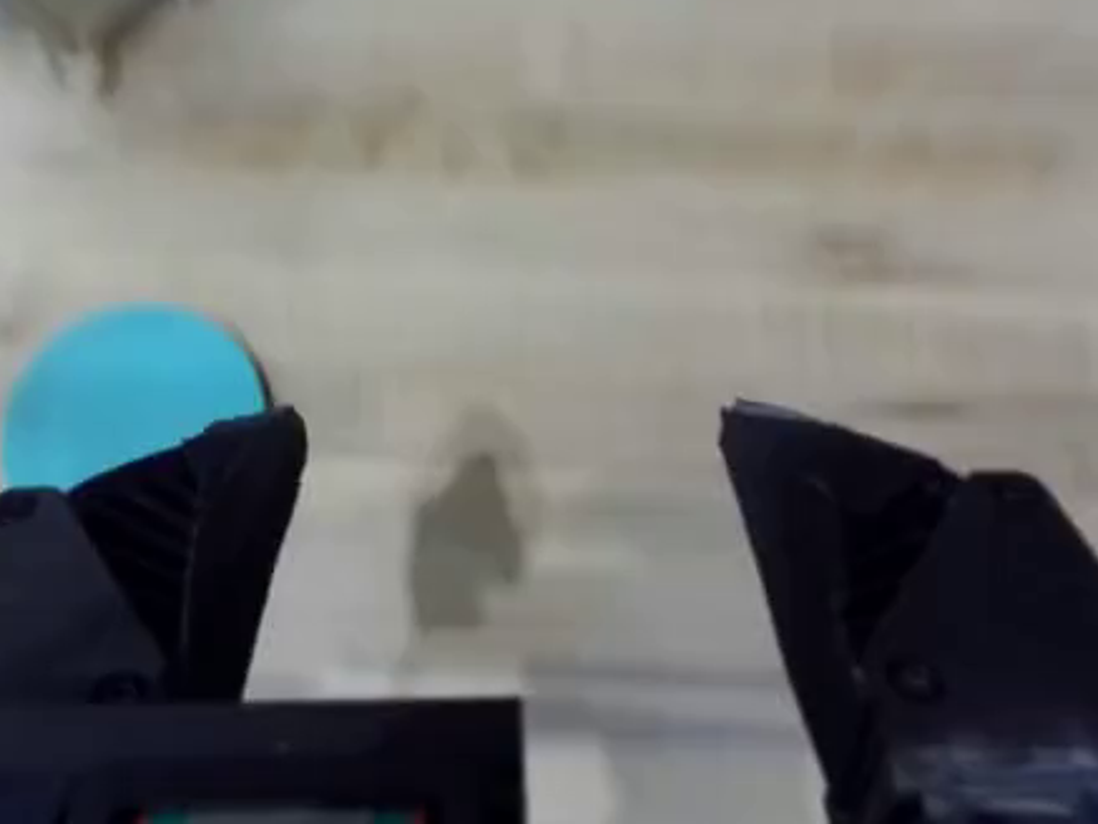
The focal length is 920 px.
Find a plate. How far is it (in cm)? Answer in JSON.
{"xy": [121, 393], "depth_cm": 40.3}
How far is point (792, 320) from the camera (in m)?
0.409
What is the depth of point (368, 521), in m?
0.394
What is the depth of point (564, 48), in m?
0.442
